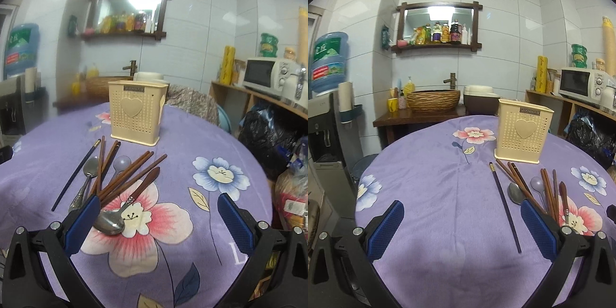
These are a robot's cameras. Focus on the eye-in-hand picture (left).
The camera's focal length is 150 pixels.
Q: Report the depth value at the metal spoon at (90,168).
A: About 26.9 centimetres.
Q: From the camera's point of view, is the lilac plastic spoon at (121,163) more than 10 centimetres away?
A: Yes.
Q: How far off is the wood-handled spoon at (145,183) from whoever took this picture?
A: It's about 25.4 centimetres away.
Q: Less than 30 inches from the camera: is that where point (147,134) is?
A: Yes.
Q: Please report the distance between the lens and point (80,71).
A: Roughly 110.3 centimetres from the viewpoint.
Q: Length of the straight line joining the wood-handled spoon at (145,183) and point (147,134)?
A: Around 14.9 centimetres.
